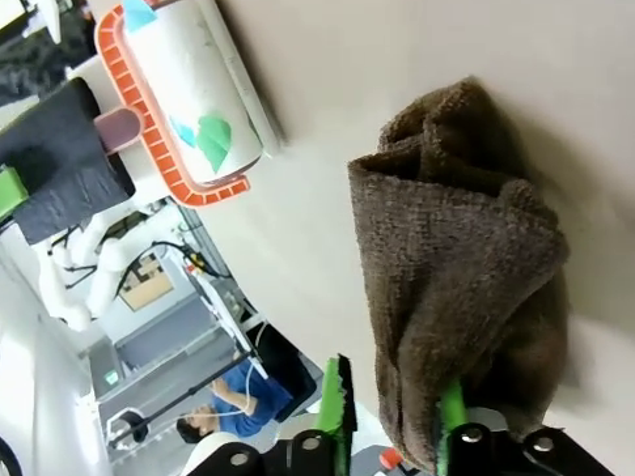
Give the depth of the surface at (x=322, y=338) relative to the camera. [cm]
49.8 centimetres
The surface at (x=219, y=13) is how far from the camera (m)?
0.252 metres
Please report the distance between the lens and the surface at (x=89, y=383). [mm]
5255 millimetres
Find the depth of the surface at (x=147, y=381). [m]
5.089 metres
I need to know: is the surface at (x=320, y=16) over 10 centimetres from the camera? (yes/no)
Yes
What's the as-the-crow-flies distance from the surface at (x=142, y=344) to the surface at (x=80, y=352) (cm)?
86.6 centimetres
